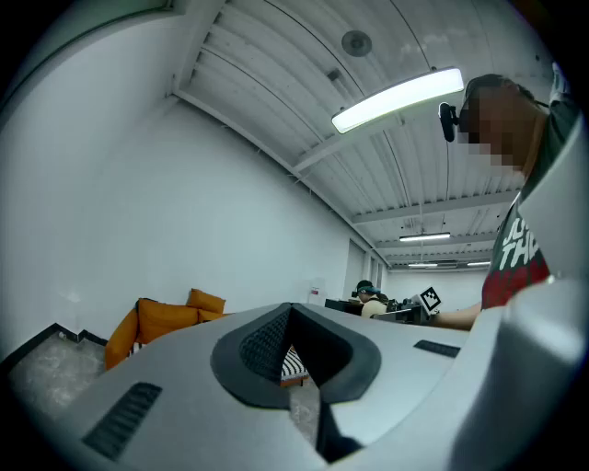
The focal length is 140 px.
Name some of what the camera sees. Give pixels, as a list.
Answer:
- sofa (155, 322)

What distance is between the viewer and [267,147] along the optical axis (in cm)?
147.8

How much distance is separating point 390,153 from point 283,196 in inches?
58.25

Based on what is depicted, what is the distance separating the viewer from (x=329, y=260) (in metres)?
2.426

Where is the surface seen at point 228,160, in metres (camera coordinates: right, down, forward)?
(-0.703, -0.842, 1.361)

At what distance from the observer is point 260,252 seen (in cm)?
156.3

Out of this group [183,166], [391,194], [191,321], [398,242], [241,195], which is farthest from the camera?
[398,242]

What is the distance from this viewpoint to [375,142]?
128.1 cm

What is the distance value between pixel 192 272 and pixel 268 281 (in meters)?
0.826

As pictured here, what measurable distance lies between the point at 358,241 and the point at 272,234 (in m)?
2.537

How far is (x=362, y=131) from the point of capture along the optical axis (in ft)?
3.432

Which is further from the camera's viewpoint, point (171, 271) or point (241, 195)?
point (241, 195)

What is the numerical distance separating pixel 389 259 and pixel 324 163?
4.376 meters

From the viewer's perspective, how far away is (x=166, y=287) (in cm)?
88.0

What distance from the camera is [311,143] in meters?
1.515

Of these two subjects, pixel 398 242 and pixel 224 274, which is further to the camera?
pixel 398 242

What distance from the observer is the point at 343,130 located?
98.5 centimetres

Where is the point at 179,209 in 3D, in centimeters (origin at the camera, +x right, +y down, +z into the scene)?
(-99.3, -23.7, 102.9)
